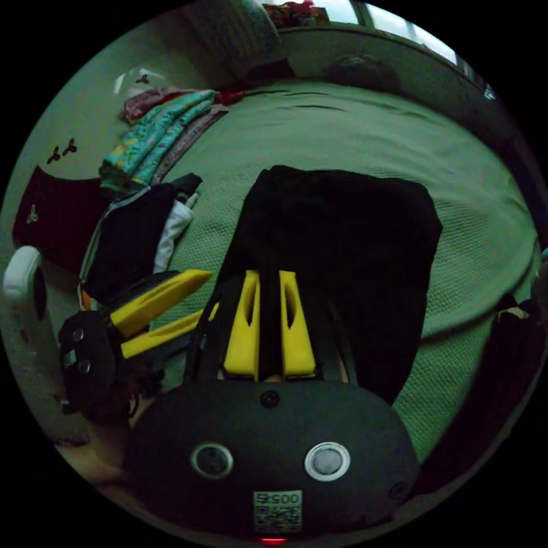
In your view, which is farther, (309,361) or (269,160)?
(269,160)

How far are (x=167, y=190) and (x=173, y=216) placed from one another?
0.062 metres

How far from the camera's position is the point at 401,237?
0.168 m

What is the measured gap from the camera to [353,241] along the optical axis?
190mm

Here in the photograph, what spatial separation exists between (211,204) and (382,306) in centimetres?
34.2

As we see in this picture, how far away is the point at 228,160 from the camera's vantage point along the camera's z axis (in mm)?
338

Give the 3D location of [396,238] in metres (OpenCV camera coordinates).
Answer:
(0.159, -0.053, 0.171)

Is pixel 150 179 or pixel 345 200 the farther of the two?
pixel 150 179

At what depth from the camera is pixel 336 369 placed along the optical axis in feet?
0.194

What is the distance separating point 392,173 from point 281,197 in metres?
0.230

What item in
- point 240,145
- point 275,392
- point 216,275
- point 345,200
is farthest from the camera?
point 240,145

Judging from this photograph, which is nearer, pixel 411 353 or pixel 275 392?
pixel 275 392

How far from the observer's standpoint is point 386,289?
16.9cm

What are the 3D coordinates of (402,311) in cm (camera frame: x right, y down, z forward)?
(15.5, 4.0, 15.7)

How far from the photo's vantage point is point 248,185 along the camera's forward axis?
0.279 m

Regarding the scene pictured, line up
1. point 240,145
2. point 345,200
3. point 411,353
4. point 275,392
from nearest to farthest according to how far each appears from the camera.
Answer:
point 275,392, point 411,353, point 345,200, point 240,145

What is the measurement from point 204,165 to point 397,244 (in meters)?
0.497

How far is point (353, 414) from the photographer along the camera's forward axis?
1.55 inches

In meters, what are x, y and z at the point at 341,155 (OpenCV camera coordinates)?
(0.135, -0.252, 0.256)

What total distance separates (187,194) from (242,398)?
374 mm

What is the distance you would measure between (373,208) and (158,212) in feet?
1.207

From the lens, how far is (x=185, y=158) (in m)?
0.437

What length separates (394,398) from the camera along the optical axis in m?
0.134
